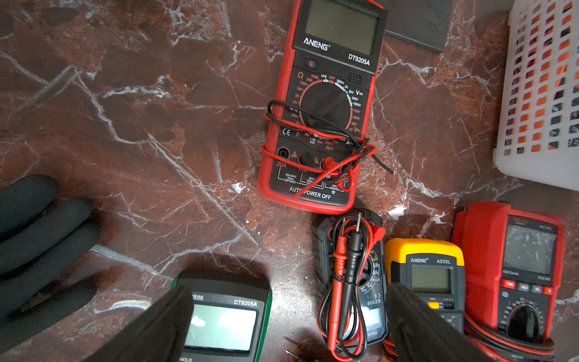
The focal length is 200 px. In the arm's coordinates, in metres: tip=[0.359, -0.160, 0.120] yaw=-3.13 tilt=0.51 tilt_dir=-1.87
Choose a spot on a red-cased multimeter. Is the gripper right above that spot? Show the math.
Red-cased multimeter: at (511, 243)
Where the gripper would land: (269, 235)
Offset right in the image ≈ 0.222 m
Offset up in the image ≈ -0.005 m
Image right, in the arm's axes = (cos(yaw), sin(yaw)) = (cos(-3.13), sin(-3.13)) = (-1.000, -0.012)
Image up, in the arm's axes = (-sin(yaw), cos(yaw)) = (0.012, -1.000)
Move = offset right × image right + offset up × image up = 0.222 × (-1.000, -0.012) + (-0.005) × (0.012, -1.000) = (-0.222, 0.002) m
New position = tip + move = (0.359, -0.160) + (-0.222, 0.002) = (0.137, -0.158) m
Distance to move = √((-0.222)² + 0.002²) = 0.222 m
Lined up (within 0.02 m)? 0.222 ≥ 0.02, so no
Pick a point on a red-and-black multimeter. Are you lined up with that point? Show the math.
Red-and-black multimeter: at (336, 29)
Where the gripper would land: (269, 235)
Offset right in the image ≈ 0.055 m
Offset up in the image ≈ 0.173 m
Image right, in the arm's axes = (cos(yaw), sin(yaw)) = (cos(-3.13), sin(-3.13)) = (-1.000, -0.012)
Image up, in the arm's axes = (-sin(yaw), cos(yaw)) = (0.012, -1.000)
Move = offset right × image right + offset up × image up = 0.055 × (-1.000, -0.012) + 0.173 × (0.012, -1.000) = (-0.053, -0.174) m
New position = tip + move = (0.359, -0.160) + (-0.053, -0.174) = (0.306, -0.334) m
Distance to move = √((-0.053)² + (-0.174)²) = 0.182 m
Lined up (within 0.02 m)? 0.182 ≥ 0.02, so no
